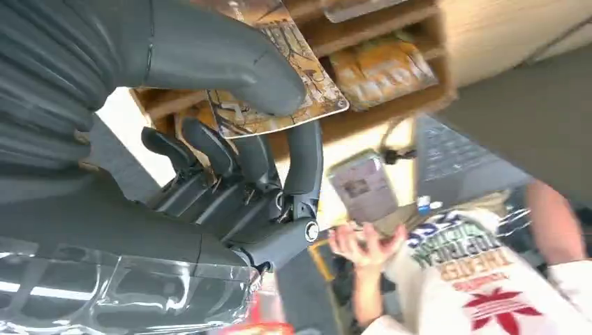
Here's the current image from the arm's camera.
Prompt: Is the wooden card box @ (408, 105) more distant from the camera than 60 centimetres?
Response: Nope.

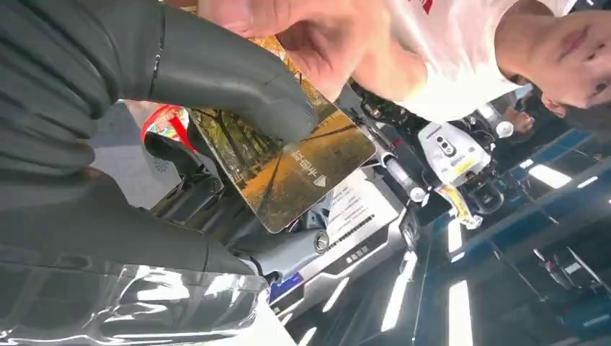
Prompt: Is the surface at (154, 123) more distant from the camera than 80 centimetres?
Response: Nope.

